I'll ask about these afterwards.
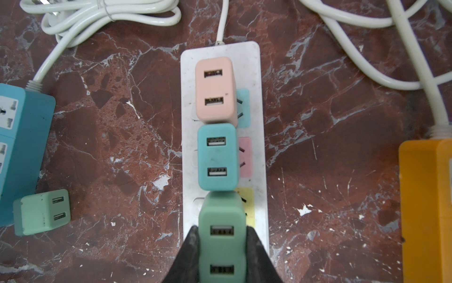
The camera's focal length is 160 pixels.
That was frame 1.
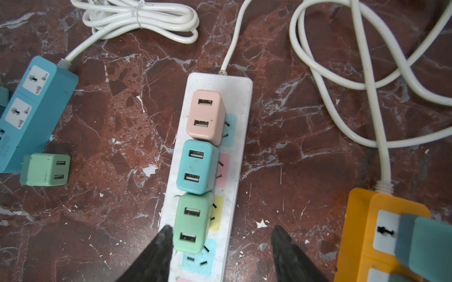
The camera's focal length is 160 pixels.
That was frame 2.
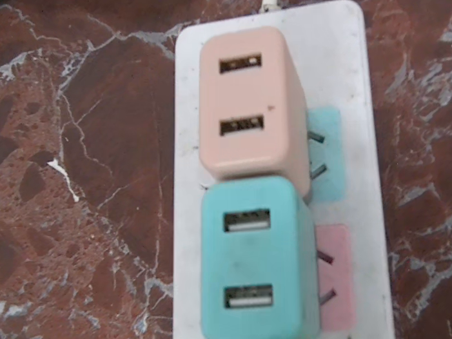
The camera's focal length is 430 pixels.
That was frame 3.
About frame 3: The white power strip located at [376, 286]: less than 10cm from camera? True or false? false
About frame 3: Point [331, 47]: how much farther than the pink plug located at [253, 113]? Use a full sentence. Compared with the pink plug located at [253, 113], point [331, 47] is farther from the lens by 5cm.
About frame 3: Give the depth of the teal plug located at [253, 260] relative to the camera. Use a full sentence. Along the camera's viewing axis, the teal plug located at [253, 260] is 11cm out.
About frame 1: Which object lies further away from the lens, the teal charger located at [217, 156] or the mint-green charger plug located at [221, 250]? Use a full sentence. Between the teal charger located at [217, 156] and the mint-green charger plug located at [221, 250], the greater distance from the camera belongs to the teal charger.
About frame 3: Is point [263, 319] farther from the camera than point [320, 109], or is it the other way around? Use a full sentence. Comparing point [263, 319] with point [320, 109], the object at greater depth is point [320, 109].
